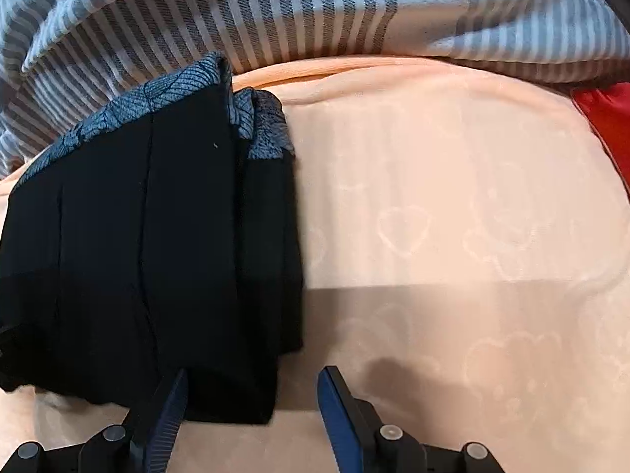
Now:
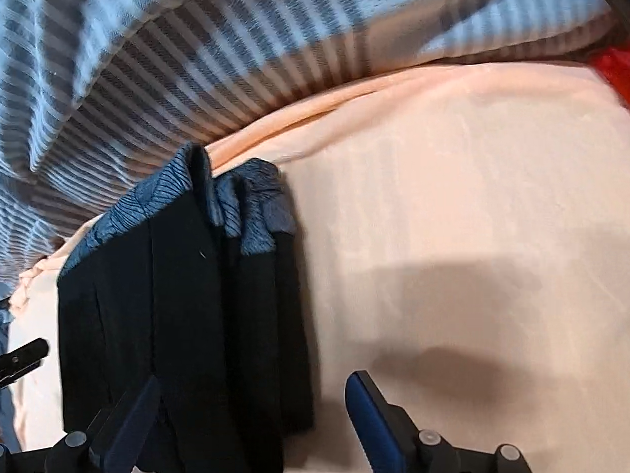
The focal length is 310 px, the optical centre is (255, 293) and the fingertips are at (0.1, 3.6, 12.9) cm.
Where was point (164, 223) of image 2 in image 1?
[174, 112]
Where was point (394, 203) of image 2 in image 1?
[389, 156]
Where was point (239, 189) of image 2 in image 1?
[254, 102]
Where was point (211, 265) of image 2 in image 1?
[225, 158]
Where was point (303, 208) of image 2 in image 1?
[301, 145]
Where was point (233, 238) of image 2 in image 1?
[245, 140]
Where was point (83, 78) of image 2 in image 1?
out of view
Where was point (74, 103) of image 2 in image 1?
out of view
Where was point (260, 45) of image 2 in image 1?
out of view
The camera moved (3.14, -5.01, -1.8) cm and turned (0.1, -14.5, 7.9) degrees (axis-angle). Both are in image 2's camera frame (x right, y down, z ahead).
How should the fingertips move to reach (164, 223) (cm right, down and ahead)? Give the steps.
Match in image 1: (174, 112)
Lens distortion: too large to triangulate
Depth by eye ≈ 16.3 cm
Right of the camera ≈ -5.0 cm
Down from the camera ≈ -3.9 cm
Offset = (right, down, depth) − fingertips = (-5.0, -3.9, 16.3) − (0.1, 3.6, 12.9) = (-5.1, -7.5, 3.4) cm
Would the fingertips close on that exact spot? no
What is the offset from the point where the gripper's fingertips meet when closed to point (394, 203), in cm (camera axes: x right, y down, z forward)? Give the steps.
Match in image 1: (389, 156)
Lens distortion: too large to triangulate
Depth by eye ≈ 16.1 cm
Right of the camera ≈ 8.1 cm
Down from the camera ≈ -5.3 cm
Offset = (right, down, depth) − fingertips = (8.1, -5.3, 16.1) − (0.1, 3.6, 12.9) = (8.0, -8.9, 3.2) cm
Would the fingertips close on that exact spot? no
